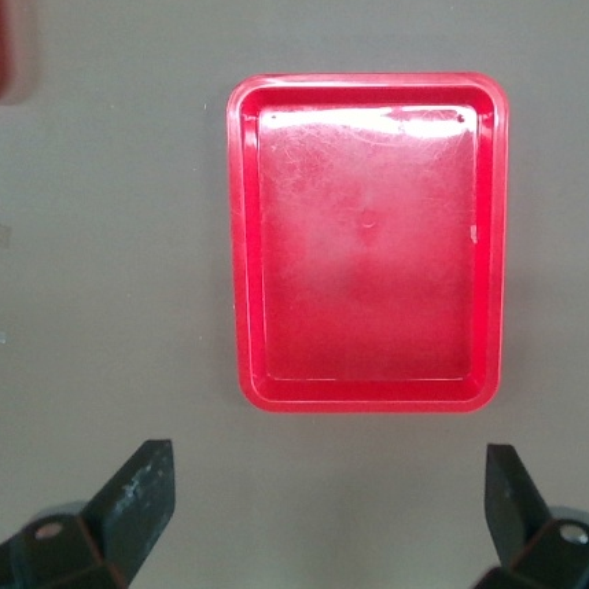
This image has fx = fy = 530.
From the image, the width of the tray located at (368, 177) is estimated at 26.4 cm.
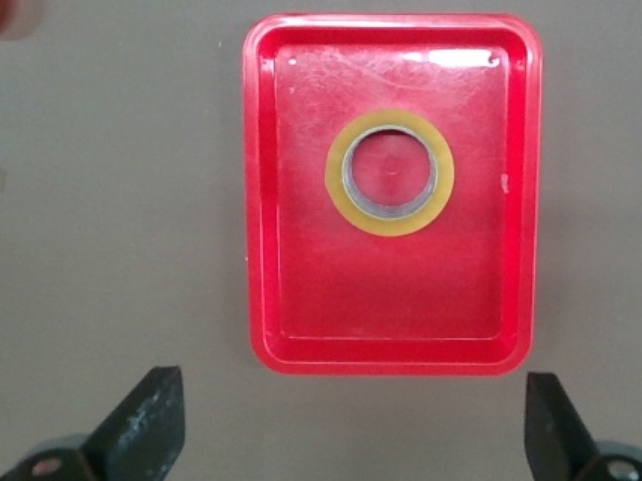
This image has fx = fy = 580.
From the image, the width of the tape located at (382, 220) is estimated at 11.1 cm.
